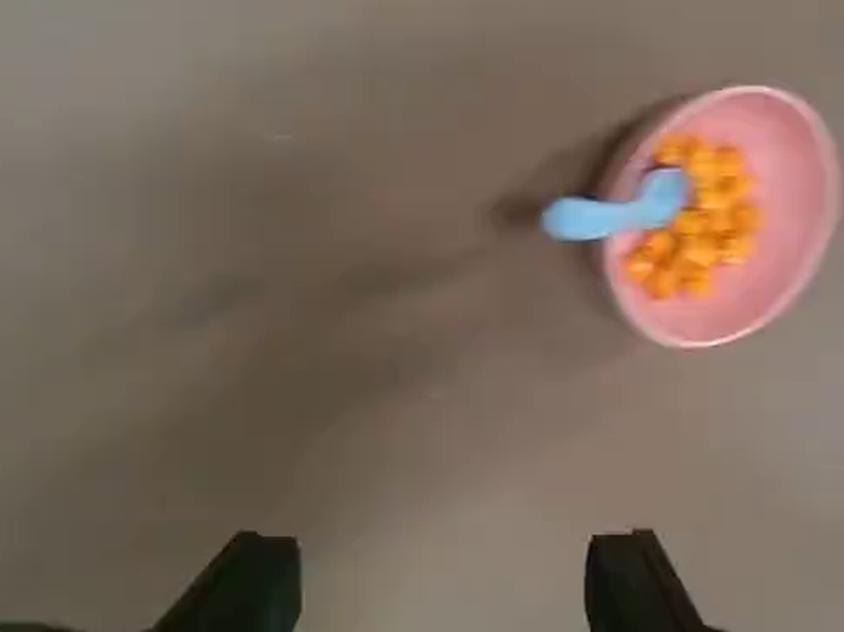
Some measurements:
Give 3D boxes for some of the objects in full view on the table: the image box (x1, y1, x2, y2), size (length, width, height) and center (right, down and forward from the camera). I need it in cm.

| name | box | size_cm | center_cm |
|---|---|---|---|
| pink bowl | [601, 85, 841, 347] | [13.4, 13.1, 5.8] | [14.5, -5.4, 34.7] |

